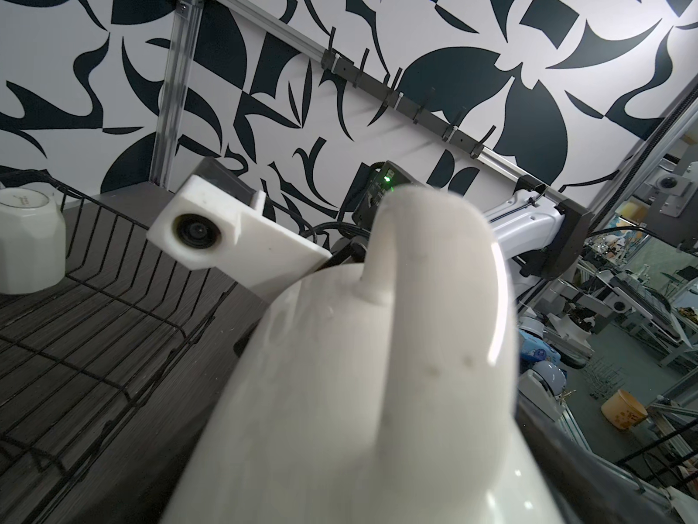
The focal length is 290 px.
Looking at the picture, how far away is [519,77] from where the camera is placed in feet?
1.92

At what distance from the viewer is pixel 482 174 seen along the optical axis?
679 mm

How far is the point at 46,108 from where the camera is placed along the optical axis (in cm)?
51.5

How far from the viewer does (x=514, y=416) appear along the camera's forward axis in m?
0.08

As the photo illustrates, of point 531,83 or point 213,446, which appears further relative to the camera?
point 531,83

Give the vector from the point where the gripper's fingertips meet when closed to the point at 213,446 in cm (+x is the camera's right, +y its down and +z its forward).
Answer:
(-3.6, -0.7, -2.5)

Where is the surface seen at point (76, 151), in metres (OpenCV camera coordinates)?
(-0.530, -0.204, 0.595)

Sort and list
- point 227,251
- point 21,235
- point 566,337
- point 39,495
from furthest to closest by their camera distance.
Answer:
point 566,337, point 21,235, point 39,495, point 227,251

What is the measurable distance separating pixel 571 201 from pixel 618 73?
0.47m

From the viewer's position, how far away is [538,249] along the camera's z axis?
1.126 feet

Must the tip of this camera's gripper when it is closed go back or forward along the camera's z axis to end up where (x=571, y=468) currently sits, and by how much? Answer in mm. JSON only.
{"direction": "back", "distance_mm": 34}

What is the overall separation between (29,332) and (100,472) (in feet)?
0.66

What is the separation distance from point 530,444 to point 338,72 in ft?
2.32

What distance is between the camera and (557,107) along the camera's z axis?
1.948ft

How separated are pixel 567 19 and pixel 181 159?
94.1cm

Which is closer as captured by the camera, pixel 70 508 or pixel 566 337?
pixel 70 508

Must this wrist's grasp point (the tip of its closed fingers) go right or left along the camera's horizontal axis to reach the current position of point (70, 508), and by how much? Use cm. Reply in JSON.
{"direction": "left", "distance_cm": 27.3}

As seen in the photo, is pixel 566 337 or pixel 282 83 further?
pixel 566 337

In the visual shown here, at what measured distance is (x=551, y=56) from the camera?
56.0 centimetres

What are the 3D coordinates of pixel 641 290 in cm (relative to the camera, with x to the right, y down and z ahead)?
(70.2, 6.3, 66.0)

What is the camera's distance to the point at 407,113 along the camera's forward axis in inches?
24.93

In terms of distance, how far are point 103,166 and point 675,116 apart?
47.67 inches

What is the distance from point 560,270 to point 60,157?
86.0 cm

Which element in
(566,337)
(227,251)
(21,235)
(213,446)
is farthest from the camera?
(566,337)

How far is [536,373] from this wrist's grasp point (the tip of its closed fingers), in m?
0.91

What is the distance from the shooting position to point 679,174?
1.897 ft

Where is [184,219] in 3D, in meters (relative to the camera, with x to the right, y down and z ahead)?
(-0.076, -0.019, 0.140)
